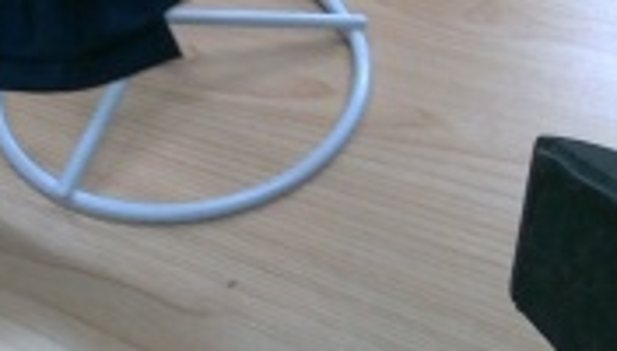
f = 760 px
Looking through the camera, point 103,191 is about 23.7 centimeters away.
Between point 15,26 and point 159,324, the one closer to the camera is point 15,26.
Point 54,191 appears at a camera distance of 23.0 centimeters.
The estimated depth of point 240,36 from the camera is 28.3 centimeters.
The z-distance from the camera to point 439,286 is 22.3 centimeters.
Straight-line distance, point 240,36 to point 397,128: 6.9 centimeters.
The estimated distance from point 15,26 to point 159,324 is 9.1 centimeters.
